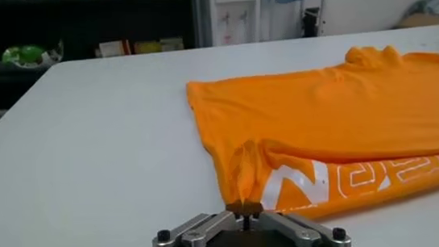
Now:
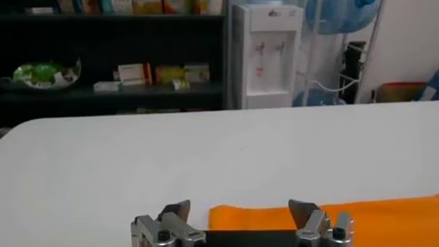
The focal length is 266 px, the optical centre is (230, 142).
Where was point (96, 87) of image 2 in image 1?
hidden
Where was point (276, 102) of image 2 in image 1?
hidden
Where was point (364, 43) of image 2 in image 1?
[318, 8]
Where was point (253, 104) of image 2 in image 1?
hidden
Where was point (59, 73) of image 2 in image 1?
[45, 53]
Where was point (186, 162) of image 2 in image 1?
[172, 73]
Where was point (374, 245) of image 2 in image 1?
[273, 91]
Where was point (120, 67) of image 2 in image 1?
[101, 45]
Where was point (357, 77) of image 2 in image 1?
hidden
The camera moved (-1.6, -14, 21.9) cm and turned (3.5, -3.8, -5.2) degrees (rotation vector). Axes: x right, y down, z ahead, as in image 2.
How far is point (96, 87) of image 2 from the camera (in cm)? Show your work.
Same point in image 1: hidden, so can't triangulate
Depth by eye ≈ 144.6 cm
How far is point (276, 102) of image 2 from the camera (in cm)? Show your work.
Same point in image 1: hidden, so can't triangulate
Depth by eye ≈ 148.8 cm
